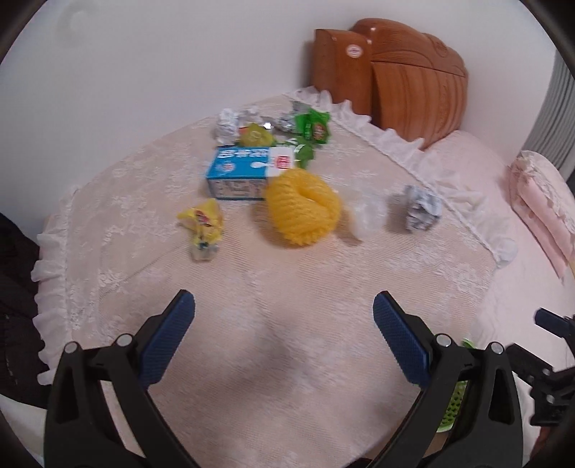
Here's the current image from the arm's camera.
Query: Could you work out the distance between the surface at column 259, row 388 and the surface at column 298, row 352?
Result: around 1.9 inches
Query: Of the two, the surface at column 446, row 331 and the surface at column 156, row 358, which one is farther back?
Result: the surface at column 446, row 331
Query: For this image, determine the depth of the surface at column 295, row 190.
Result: around 8.4 inches
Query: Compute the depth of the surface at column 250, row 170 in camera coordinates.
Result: around 9.9 inches
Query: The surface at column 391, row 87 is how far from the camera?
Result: around 19.0 inches
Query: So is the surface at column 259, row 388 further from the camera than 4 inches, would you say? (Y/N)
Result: Y
